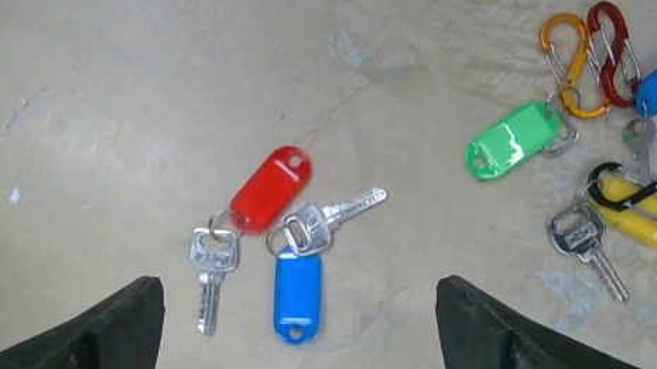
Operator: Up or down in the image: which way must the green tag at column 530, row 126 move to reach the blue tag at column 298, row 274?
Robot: Down
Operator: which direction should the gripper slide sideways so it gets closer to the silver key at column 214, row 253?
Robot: Left
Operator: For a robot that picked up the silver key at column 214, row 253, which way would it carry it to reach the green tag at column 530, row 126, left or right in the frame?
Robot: Right
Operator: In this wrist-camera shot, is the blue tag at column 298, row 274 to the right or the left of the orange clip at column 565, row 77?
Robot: Left
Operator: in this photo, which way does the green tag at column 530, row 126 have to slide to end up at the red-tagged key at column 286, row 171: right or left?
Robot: Left
